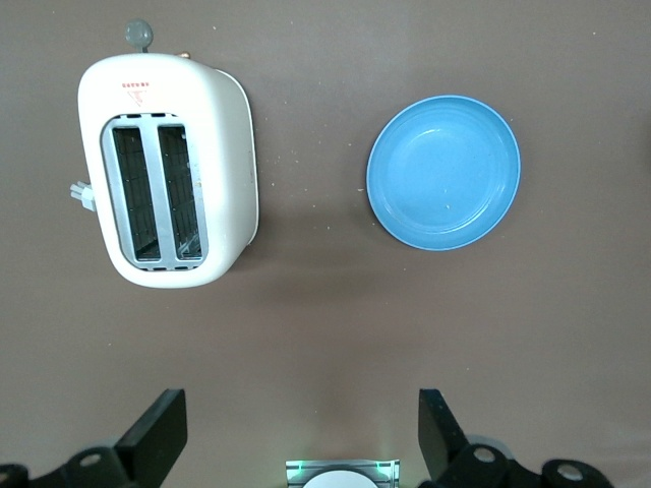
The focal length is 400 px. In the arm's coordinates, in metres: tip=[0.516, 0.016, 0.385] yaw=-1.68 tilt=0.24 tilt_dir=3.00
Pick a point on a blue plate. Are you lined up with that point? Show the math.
Blue plate: at (444, 163)
Going straight down, the gripper lands at: (322, 200)
Error right in the image ≈ 0.161 m
Error up in the image ≈ 0.048 m
Image right, in the arm's axes = (cos(yaw), sin(yaw)) = (cos(-1.68), sin(-1.68)) = (-0.109, -0.994)
Image up, in the arm's axes = (-sin(yaw), cos(yaw)) = (0.994, -0.109)
Move = error right * image right + error up * image up = 0.161 * (-0.109, -0.994) + 0.048 * (0.994, -0.109) = (0.030, -0.165) m
Goal = tip + move = (0.516, 0.016) + (0.030, -0.165) = (0.546, -0.149) m
Distance to move = sqrt(0.030^2 + (-0.165)^2) = 0.168 m
Lined up (within 0.02 m)? 0.168 >= 0.02, so no
